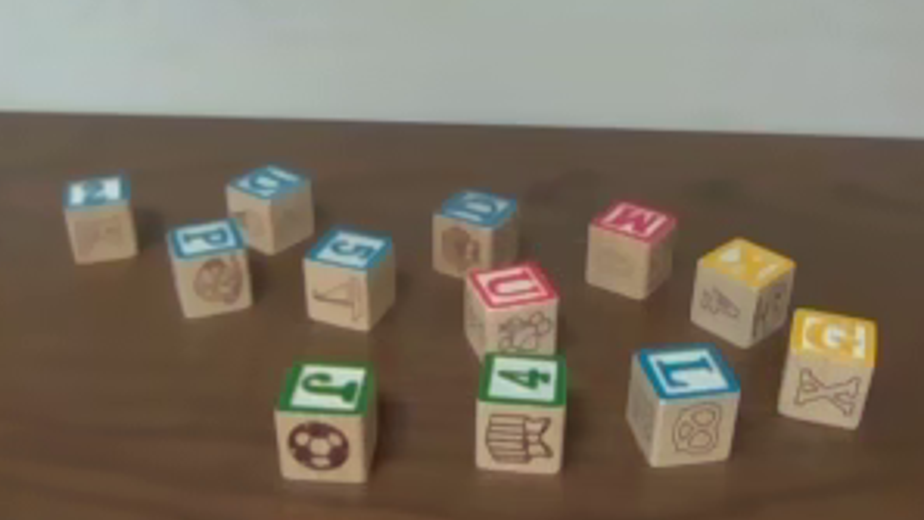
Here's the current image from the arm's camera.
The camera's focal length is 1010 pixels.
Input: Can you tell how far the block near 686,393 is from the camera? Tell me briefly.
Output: From the viewpoint of this photo, the block near 686,393 is 13.7 inches away.
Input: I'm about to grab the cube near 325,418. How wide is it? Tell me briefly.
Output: From the image, the width of the cube near 325,418 is estimated at 1.3 inches.
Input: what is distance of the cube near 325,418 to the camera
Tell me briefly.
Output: The range from the camera to the cube near 325,418 is 13.4 inches.
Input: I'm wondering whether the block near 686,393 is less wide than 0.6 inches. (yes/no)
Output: no
